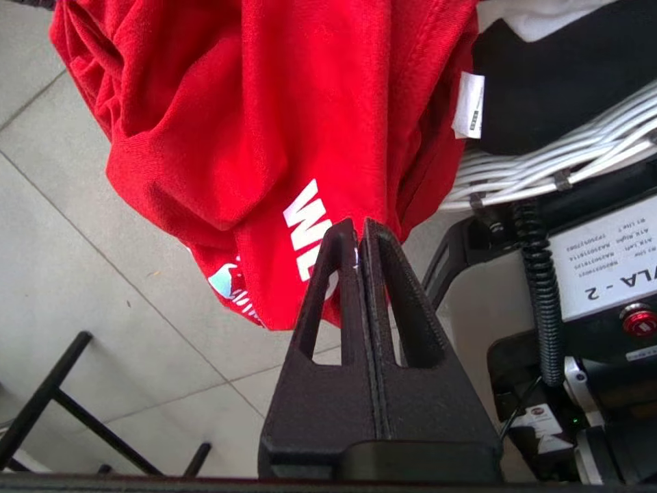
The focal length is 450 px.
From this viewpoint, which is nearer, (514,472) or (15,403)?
(514,472)

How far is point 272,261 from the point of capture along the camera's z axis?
0.183 metres

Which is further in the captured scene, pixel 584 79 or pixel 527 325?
pixel 527 325

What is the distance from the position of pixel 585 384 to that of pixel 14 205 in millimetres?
861

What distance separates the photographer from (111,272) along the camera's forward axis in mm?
797

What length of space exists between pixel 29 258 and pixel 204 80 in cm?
80.9

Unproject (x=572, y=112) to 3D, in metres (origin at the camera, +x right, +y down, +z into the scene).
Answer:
(0.123, -0.068, 0.229)

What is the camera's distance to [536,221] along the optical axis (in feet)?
1.135

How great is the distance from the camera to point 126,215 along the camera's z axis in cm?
71.2

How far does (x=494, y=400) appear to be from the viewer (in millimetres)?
470

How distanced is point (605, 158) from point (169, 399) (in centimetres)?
104.0

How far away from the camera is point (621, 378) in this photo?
0.478m

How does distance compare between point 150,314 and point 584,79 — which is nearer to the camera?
point 584,79

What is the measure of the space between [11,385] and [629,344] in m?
1.284

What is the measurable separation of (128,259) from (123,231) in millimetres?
64

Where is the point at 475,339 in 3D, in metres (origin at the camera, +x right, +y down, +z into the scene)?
(0.139, 0.088, 0.423)

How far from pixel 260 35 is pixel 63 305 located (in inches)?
35.55

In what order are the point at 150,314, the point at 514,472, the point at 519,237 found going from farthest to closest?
the point at 150,314
the point at 514,472
the point at 519,237

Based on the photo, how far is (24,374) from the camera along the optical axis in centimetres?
104.3

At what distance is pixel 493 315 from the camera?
0.404 metres

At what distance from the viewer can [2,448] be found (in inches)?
29.53

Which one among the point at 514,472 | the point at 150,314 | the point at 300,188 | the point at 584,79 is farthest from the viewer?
the point at 150,314

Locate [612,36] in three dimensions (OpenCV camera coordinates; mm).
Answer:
(129, -95, 205)
